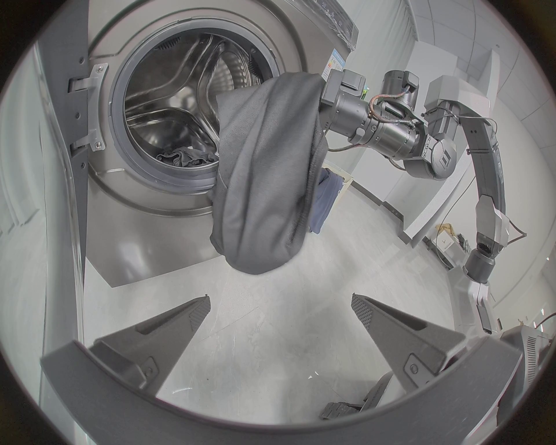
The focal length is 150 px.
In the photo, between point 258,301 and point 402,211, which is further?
point 402,211

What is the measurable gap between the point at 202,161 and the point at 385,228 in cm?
180.4

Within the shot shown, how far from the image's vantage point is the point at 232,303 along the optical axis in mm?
420

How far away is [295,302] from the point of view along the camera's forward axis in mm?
498

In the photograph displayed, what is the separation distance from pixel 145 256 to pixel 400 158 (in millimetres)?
569

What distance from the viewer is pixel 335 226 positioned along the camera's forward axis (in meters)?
1.023

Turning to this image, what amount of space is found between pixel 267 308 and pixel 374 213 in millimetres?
1800

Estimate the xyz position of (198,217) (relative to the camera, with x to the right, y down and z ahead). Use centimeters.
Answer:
(-19.7, -1.2, 34.9)

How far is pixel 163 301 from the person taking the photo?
338mm

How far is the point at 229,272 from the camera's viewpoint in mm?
496

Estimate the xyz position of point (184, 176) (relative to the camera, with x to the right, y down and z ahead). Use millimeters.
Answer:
(-211, -103, 299)

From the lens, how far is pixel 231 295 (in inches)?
17.28

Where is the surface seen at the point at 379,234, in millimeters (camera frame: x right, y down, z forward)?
(970, 115, 1261)

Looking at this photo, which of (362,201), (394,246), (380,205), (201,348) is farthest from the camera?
(380,205)

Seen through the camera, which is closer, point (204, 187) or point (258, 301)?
point (204, 187)

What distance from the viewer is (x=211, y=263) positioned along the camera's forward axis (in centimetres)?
49.4

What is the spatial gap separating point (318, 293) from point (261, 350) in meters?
0.313

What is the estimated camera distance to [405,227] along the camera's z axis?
4.635 ft

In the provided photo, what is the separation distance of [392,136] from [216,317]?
1.797 ft

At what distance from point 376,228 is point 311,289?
1.174 m

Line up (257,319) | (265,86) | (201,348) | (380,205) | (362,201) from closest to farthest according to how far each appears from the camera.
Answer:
(265,86) < (201,348) < (257,319) < (362,201) < (380,205)

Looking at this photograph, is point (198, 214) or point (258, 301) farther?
point (258, 301)

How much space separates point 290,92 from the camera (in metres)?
0.133
